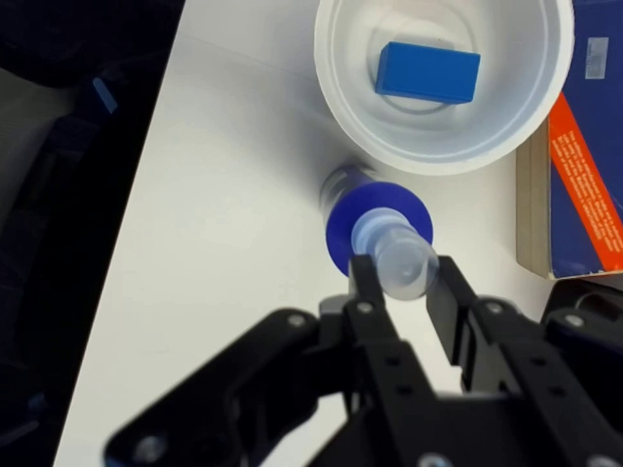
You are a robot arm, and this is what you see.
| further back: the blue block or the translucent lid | The blue block |
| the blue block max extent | 64 mm |
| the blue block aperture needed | 32 mm |
